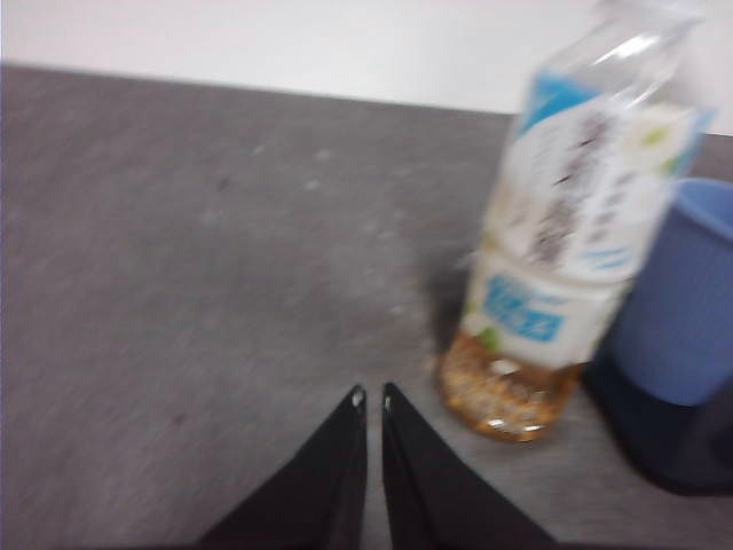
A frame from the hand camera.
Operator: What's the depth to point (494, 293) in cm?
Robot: 22.6 centimetres
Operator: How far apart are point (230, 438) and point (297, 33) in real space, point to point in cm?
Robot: 52.9 centimetres
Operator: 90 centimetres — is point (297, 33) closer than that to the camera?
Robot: yes
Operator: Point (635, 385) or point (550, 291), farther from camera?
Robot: point (635, 385)
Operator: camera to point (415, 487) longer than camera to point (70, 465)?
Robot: no
